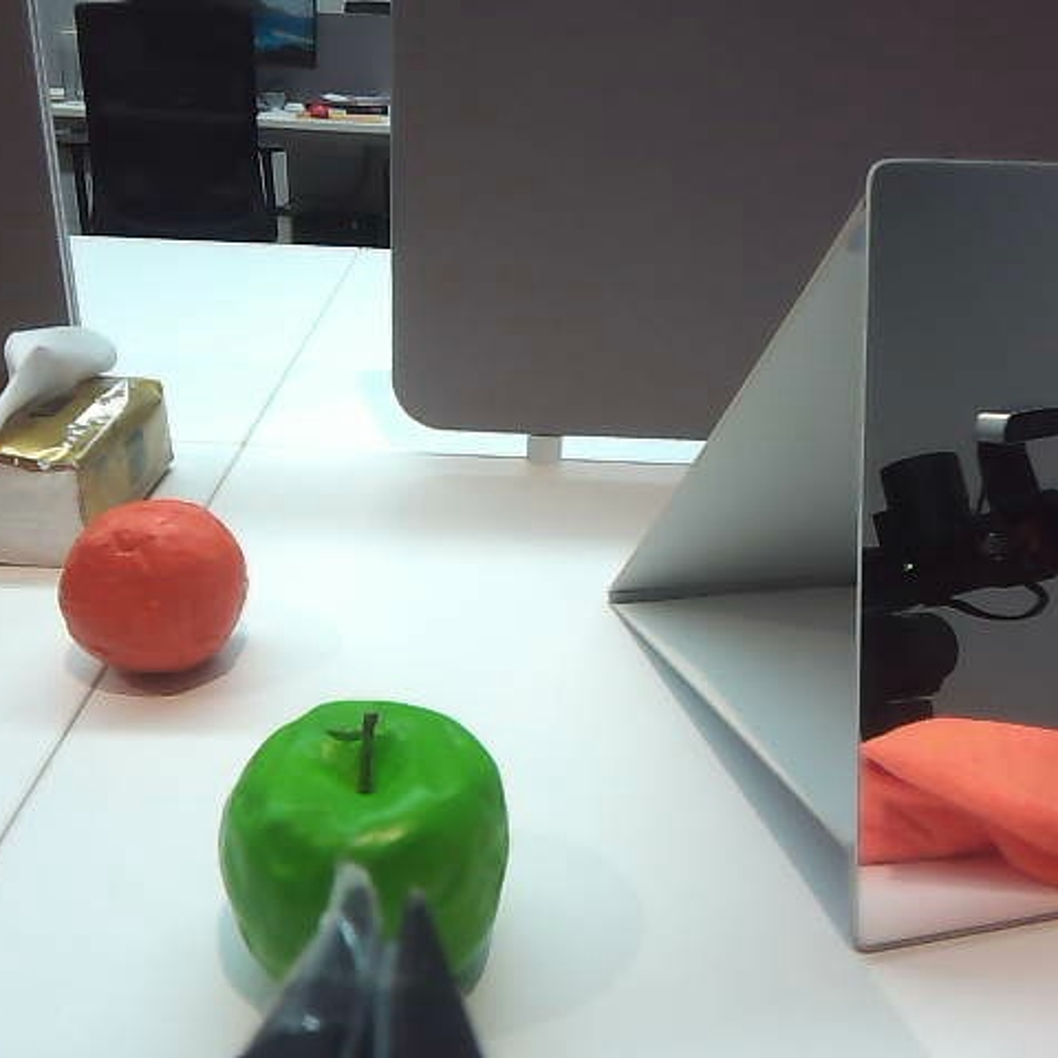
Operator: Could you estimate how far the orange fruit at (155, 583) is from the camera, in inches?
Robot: Around 15.3 in.
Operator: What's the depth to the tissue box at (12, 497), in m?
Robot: I'd say 0.490 m.
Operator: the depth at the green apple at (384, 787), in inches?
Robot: 10.6 in.
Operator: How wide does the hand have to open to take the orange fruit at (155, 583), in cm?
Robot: That'd be about 7.1 cm.
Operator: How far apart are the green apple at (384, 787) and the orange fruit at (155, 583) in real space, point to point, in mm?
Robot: The distance is about 162 mm.
